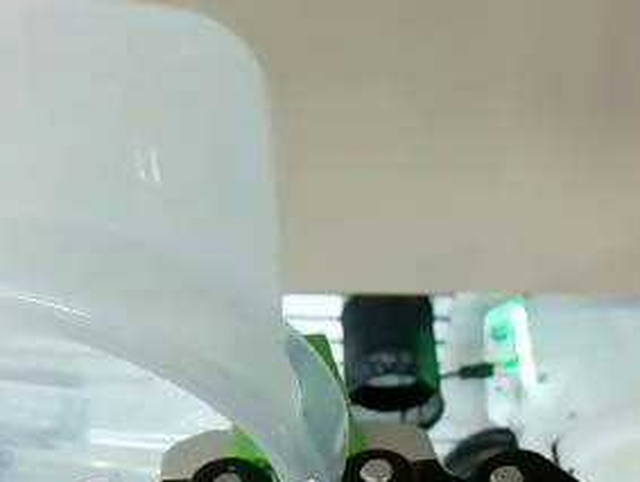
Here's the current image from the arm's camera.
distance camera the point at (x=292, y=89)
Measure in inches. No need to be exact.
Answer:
15 inches from the camera.
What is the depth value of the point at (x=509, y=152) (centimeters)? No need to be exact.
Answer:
The camera is 41 centimeters from the point at (x=509, y=152).
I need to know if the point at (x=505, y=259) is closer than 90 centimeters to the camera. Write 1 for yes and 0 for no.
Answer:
1
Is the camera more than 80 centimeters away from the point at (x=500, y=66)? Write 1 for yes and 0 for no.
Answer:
0
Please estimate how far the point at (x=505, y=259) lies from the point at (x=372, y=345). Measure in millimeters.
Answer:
Approximately 207 millimeters.
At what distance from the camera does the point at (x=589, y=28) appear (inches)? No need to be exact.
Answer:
Depth: 14 inches.
